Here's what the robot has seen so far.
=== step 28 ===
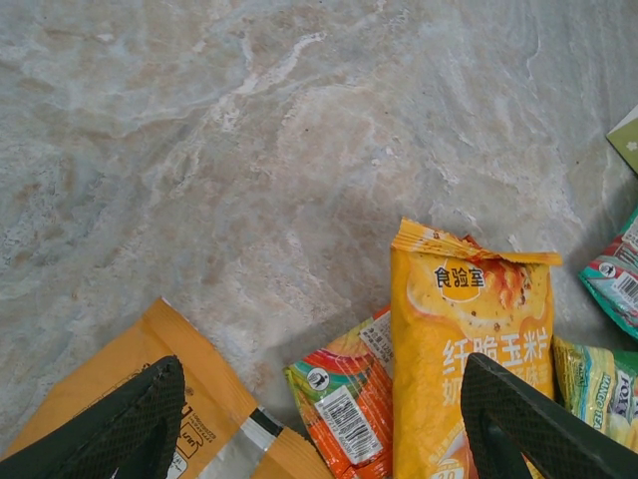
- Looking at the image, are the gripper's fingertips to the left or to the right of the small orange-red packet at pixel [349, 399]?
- Left.
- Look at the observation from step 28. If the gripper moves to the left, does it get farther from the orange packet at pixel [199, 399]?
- No.
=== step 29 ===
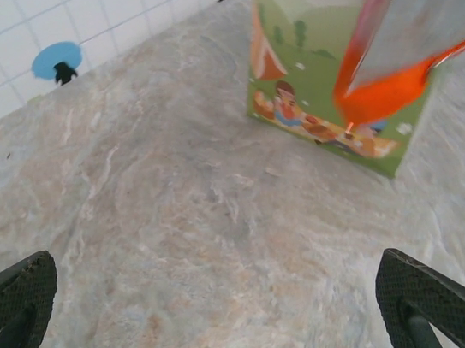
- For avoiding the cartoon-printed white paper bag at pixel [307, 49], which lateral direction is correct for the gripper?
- Left.
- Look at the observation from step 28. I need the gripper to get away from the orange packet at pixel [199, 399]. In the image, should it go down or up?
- Up.
